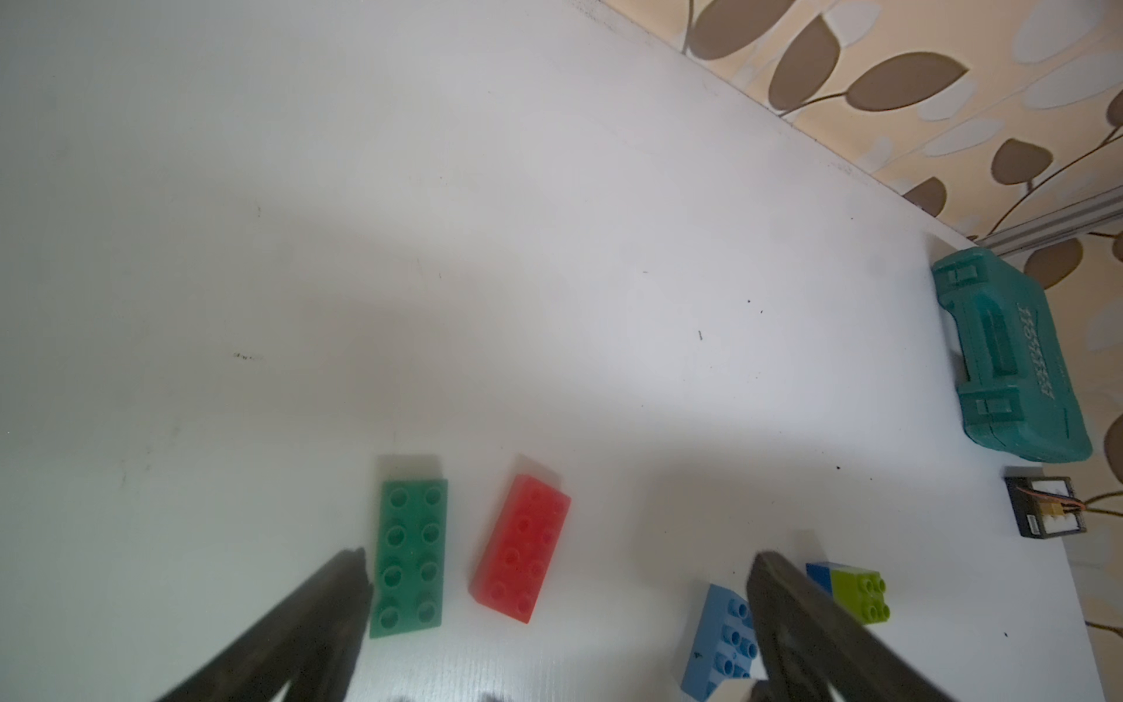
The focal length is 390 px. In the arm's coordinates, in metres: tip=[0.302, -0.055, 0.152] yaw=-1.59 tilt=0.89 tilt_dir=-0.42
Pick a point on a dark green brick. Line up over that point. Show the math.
Dark green brick: pixel (410, 556)
Going straight down, the gripper lands at: (448, 528)
Gap right in the picture ≈ -0.021 m
Gap up in the picture ≈ -0.009 m
Picture right, in the arm's axes = (cos(yaw), sin(yaw)) = (cos(-1.59), sin(-1.59)) = (-0.019, -1.000)
Picture up, in the arm's axes = (-sin(yaw), cos(yaw)) = (1.000, -0.019)
Move = gap right × picture right + gap up × picture up = -0.021 × (-0.019, -1.000) + (-0.009) × (1.000, -0.019) = (-0.009, 0.021) m
Goal = tip + move = (0.302, -0.055) + (-0.009, 0.021) = (0.293, -0.034) m
Length of the move = √((-0.009)² + 0.021²) = 0.023 m
Lined up before moving (within 0.02 m)? 0.023 ≥ 0.02, so no
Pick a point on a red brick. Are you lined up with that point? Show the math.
Red brick: pixel (522, 547)
Going straight down, the gripper lands at: (448, 528)
Gap right in the picture ≈ 0.036 m
Gap up in the picture ≈ -0.009 m
Picture right, in the arm's axes = (cos(yaw), sin(yaw)) = (cos(-1.59), sin(-1.59)) = (-0.019, -1.000)
Picture up, in the arm's axes = (-sin(yaw), cos(yaw)) = (1.000, -0.019)
Move = gap right × picture right + gap up × picture up = 0.036 × (-0.019, -1.000) + (-0.009) × (1.000, -0.019) = (-0.010, -0.036) m
Goal = tip + move = (0.302, -0.055) + (-0.010, -0.036) = (0.292, -0.091) m
Length of the move = √((-0.010)² + (-0.036)²) = 0.037 m
Lined up (within 0.02 m)? 0.037 ≥ 0.02, so no
